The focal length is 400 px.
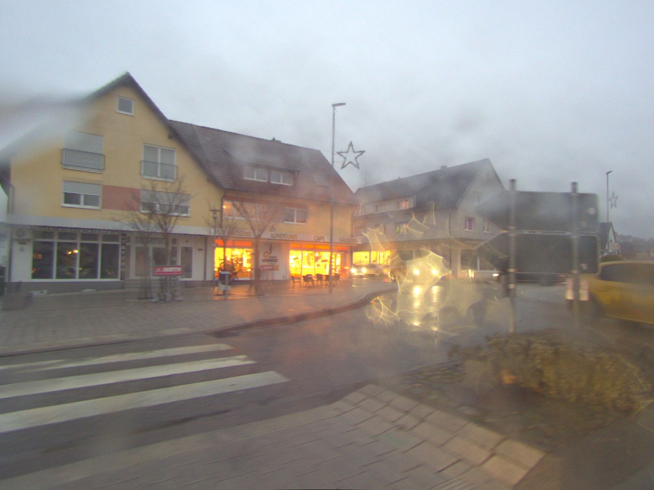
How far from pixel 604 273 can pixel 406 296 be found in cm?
716

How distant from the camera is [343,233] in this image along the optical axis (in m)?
34.0

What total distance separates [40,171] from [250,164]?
42.4ft

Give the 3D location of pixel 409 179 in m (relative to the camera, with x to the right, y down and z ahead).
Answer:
(10.55, -8.07, 51.55)

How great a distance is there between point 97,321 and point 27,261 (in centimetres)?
1718

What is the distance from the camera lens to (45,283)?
72.4ft

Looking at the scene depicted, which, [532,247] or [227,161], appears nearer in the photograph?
[532,247]

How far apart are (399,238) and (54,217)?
33.7m

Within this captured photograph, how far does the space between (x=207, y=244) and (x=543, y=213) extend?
24984 mm

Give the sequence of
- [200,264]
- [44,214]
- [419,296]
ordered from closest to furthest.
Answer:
[419,296] → [44,214] → [200,264]

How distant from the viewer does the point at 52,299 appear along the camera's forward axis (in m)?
22.2

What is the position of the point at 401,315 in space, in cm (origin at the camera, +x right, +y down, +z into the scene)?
(191, 173, 1026)

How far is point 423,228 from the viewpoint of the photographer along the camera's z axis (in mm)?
44762

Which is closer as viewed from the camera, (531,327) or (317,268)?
(531,327)

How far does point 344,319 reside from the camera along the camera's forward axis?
9565 millimetres

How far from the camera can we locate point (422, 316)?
1002 cm

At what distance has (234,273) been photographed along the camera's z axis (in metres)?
28.0

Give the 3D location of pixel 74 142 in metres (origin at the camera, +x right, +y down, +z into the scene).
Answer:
(-14.51, -5.68, 23.03)

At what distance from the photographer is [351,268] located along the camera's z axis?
39910 mm

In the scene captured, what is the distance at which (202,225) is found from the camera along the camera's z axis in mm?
25910

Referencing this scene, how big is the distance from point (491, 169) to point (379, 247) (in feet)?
50.4

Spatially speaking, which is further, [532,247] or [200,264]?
[200,264]

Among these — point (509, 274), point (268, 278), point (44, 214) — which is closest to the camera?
point (509, 274)
